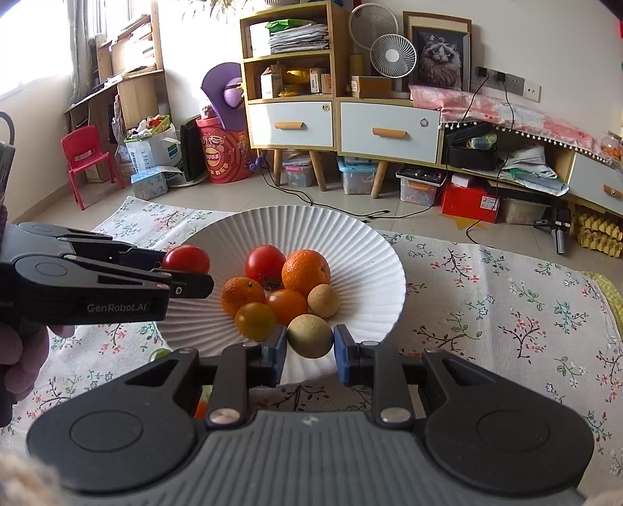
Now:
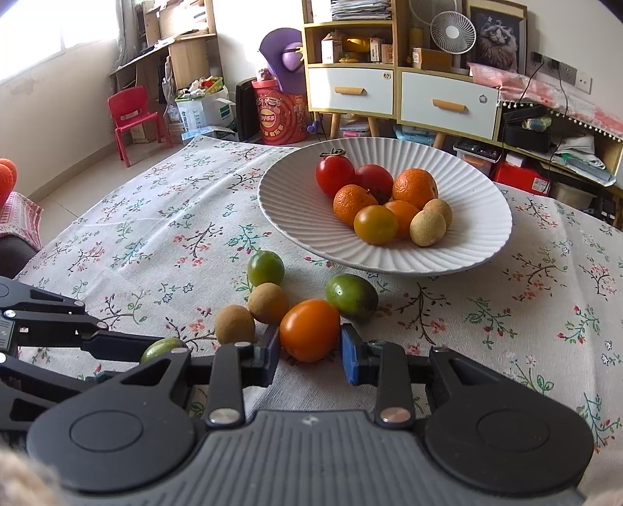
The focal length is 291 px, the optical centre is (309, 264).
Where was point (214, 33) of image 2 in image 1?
[162, 69]
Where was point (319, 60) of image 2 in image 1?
[259, 96]
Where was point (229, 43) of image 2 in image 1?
[175, 79]
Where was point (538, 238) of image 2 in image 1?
[451, 300]
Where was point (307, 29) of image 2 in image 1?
[246, 64]
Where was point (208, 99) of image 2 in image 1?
[156, 139]
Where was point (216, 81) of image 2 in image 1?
[163, 120]
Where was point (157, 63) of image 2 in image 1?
[108, 101]
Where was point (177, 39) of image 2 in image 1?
[125, 77]
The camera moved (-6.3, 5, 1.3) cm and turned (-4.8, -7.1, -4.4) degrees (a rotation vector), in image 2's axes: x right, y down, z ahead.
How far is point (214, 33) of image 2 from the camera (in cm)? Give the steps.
In image 1: (162, 69)
Lens distortion: too large to triangulate
Depth ≈ 130.2 cm
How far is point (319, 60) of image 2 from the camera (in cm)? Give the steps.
In image 1: (259, 96)
Lens distortion: too large to triangulate
Depth ≈ 100.3 cm
